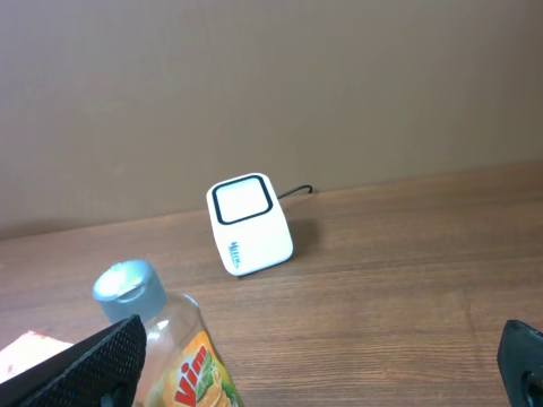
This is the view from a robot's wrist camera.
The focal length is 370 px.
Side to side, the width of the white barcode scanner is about 87 mm.
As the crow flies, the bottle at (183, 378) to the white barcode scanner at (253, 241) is 248 mm.
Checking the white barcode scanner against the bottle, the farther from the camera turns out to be the white barcode scanner.
